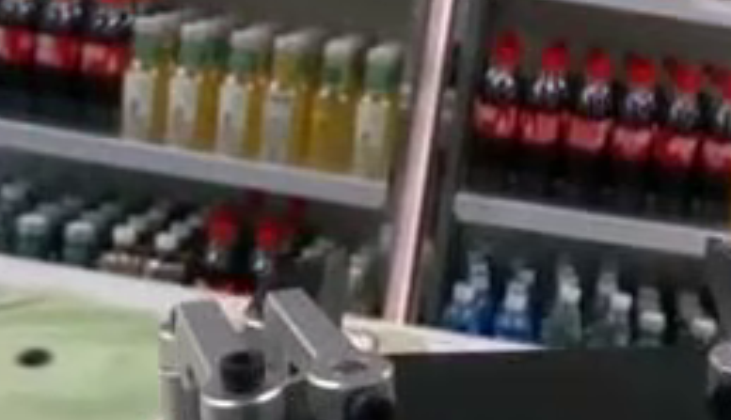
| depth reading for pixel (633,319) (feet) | 4.8 |
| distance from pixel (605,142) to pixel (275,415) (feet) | 4.2 |
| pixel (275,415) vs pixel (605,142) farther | pixel (605,142) |
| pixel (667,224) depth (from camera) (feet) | 4.5 |
